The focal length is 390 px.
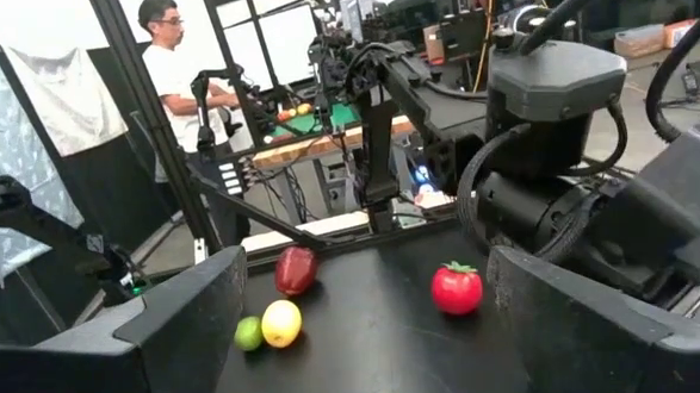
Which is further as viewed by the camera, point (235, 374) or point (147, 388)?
point (235, 374)

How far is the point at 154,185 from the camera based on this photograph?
356.6cm

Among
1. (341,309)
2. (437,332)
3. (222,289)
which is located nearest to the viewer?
(222,289)

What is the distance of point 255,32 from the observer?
3.217 meters

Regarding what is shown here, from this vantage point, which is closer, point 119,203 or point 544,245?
point 544,245

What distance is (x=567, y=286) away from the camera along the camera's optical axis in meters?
0.079

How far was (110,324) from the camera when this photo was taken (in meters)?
0.062

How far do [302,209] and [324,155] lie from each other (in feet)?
1.040

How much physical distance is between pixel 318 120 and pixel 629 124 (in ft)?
8.312

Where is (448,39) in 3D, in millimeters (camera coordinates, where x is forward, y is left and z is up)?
(3448, -872, 1383)

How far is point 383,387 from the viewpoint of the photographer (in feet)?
1.526

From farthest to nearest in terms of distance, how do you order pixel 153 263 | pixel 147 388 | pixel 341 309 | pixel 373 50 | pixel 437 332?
pixel 153 263
pixel 341 309
pixel 437 332
pixel 373 50
pixel 147 388

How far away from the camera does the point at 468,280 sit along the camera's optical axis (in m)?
0.516

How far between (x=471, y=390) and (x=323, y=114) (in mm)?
1428

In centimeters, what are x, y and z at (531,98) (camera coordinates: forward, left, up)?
(19.9, -9.2, 5.0)

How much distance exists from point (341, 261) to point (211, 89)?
1458 mm

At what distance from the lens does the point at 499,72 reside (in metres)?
0.216

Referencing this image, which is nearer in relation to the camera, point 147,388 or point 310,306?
point 147,388

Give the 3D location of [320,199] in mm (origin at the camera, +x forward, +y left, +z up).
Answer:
(2881, 222, -22)

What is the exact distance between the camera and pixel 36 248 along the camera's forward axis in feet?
7.617

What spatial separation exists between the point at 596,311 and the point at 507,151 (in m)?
0.177

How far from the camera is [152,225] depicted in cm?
346.0

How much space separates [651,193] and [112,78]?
12.817ft
